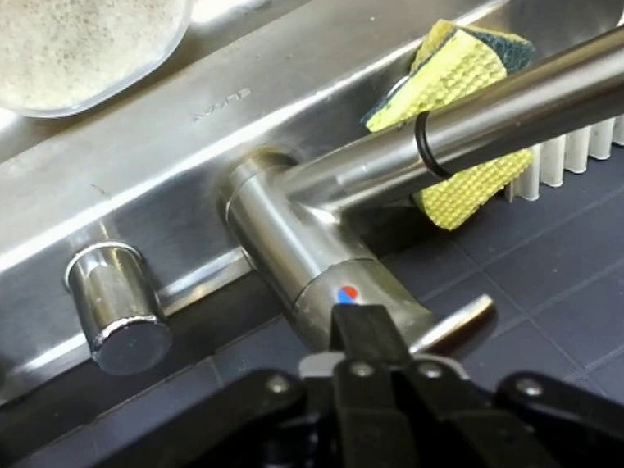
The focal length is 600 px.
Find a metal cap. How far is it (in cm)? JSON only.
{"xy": [120, 307], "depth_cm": 30.6}
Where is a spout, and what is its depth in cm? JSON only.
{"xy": [584, 90], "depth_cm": 20.5}
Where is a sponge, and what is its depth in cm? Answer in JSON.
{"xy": [444, 79], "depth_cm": 30.5}
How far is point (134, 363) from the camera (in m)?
0.315
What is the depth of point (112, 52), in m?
0.357
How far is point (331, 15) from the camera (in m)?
0.376
